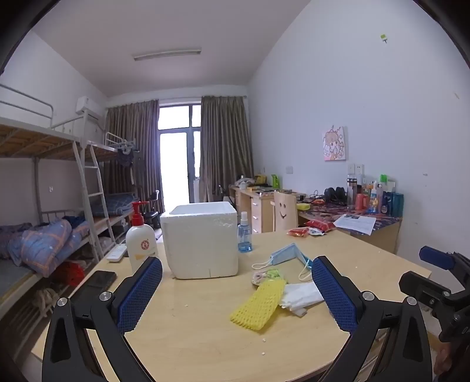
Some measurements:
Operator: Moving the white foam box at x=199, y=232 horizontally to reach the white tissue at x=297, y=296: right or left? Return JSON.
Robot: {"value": "right"}
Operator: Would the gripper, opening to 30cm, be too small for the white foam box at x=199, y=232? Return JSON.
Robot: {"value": false}
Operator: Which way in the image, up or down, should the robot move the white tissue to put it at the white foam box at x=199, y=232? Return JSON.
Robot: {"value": "up"}
